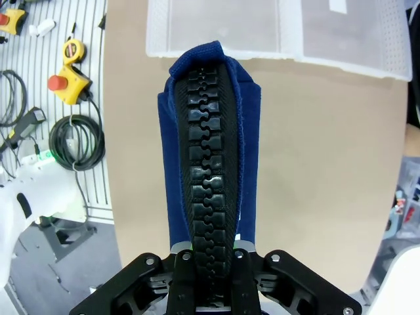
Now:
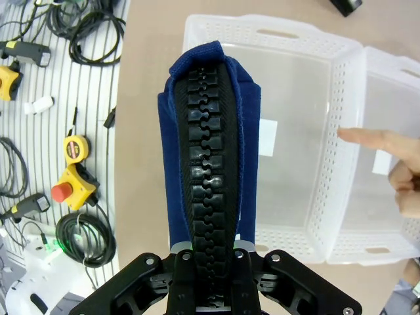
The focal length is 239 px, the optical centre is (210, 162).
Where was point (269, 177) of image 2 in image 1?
[234, 13]
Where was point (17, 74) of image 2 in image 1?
[23, 11]
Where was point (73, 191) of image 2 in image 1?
[67, 84]
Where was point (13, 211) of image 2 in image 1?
[10, 136]
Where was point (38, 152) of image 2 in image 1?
[38, 71]
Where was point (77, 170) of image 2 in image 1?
[73, 69]
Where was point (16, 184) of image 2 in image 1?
[15, 109]
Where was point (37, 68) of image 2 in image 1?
[42, 5]
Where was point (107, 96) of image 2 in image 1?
[101, 11]
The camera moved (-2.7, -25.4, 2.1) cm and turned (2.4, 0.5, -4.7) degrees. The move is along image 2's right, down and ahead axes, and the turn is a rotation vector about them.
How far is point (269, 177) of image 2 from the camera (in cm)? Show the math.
Match in image 1: (234, 13)
Lens distortion: too large to triangulate
Depth by eye ≈ 33.8 cm
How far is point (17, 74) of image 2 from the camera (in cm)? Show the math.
Match in image 1: (23, 11)
Lens distortion: too large to triangulate
Depth by eye ≈ 44.4 cm
